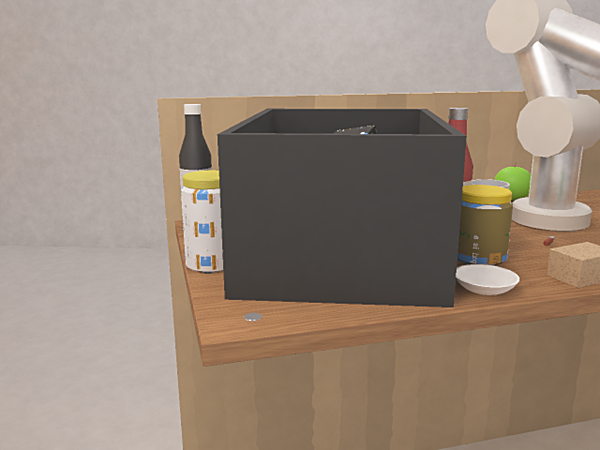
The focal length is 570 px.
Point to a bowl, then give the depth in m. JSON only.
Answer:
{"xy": [486, 278], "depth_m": 0.810}

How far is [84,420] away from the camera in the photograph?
6.744ft

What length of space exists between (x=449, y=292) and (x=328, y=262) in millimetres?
159

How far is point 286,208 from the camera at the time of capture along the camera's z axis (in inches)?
28.15

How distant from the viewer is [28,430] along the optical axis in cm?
200.0

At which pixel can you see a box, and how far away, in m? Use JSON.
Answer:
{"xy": [576, 264], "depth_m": 0.787}

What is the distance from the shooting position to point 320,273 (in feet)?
2.410

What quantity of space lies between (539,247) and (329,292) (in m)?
0.435

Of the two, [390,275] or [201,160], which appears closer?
[390,275]

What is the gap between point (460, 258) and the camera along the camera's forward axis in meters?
0.886

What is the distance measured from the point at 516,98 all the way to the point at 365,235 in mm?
1113

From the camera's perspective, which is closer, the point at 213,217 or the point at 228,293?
the point at 228,293

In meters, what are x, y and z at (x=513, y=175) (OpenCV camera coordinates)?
(0.468, -0.108, 1.244)

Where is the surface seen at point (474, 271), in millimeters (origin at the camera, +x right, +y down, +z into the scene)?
(252, 67, 818)

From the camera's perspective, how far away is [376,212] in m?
0.705

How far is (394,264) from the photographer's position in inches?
28.42

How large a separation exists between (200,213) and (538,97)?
66.2 cm

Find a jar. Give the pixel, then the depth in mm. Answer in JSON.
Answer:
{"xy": [485, 225], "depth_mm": 852}

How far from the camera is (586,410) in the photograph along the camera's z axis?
79.66 inches

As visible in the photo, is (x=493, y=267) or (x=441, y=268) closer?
(x=441, y=268)
